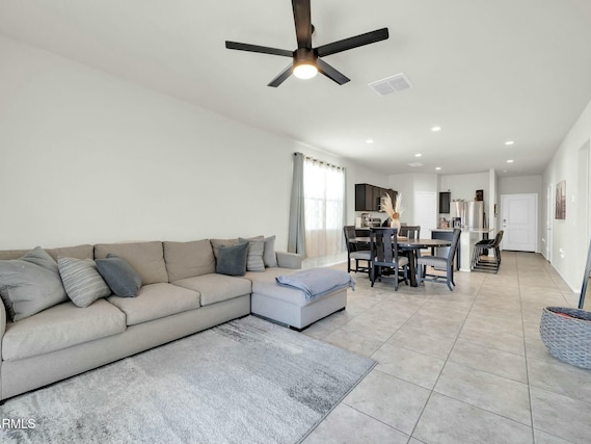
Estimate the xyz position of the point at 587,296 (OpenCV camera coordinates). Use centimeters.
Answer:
(297, 76, 291)

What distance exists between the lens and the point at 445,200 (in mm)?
9805

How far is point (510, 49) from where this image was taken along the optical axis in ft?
8.41

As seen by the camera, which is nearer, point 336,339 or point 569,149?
point 336,339

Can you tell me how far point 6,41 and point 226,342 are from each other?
3.33 metres

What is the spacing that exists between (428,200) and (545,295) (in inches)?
228

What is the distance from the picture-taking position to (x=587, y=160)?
4.04 meters

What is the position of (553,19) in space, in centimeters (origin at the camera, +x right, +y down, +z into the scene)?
(196, -154, 218)

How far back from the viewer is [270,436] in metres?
1.49

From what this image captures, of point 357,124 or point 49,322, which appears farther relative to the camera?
point 357,124

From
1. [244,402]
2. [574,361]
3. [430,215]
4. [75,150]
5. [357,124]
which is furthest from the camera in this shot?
[430,215]

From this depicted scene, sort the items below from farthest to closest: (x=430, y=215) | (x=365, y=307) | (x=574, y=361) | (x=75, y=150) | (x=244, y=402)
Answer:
(x=430, y=215) > (x=365, y=307) > (x=75, y=150) > (x=574, y=361) > (x=244, y=402)

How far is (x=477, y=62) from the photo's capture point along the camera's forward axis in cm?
279

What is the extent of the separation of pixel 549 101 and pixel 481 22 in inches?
92.4

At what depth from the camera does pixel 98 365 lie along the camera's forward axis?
213 cm

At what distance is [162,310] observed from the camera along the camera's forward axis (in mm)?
2443

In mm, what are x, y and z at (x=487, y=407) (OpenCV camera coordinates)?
(1174, 1130, 1741)

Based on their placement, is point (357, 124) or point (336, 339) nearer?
point (336, 339)

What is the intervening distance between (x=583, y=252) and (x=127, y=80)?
20.4ft

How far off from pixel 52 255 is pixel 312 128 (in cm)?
389

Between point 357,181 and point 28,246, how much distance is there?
698 centimetres

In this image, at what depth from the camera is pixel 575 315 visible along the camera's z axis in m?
2.45

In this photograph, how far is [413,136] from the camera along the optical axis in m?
5.28
